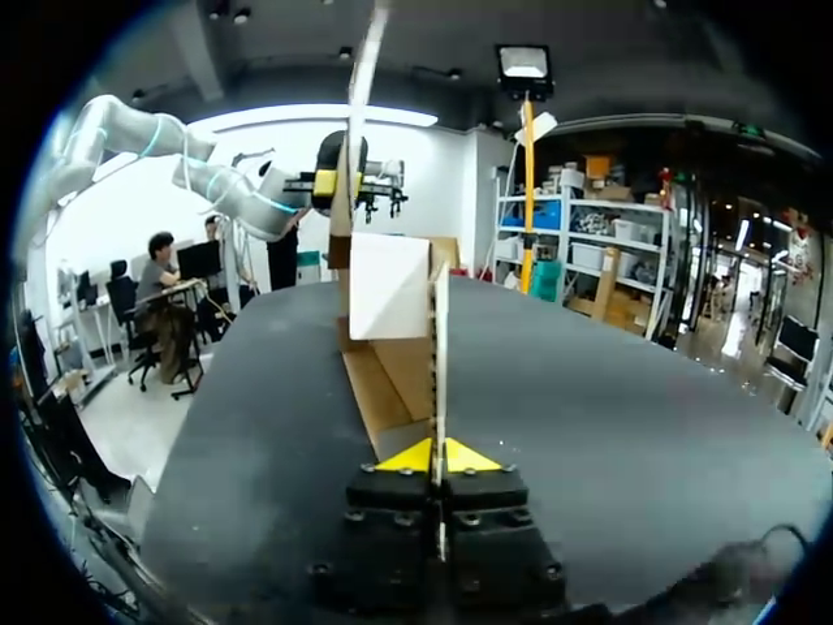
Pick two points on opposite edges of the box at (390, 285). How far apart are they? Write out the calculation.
Real span ~ 4.5 cm
Endpoints: (390, 236), (390, 339)
Span in pixels = 339 - 236 = 103 px
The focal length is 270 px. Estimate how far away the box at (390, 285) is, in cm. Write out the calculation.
Distance = focal length * real span / span in pixels = 270 * 4.5 / 103 = 11.8 cm
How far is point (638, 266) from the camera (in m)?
1.979
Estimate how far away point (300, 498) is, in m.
0.130
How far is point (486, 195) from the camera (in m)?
3.411
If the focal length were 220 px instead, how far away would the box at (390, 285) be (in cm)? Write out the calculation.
Distance = focal length * real span / span in pixels = 220 * 4.5 / 103 = 9.6 cm
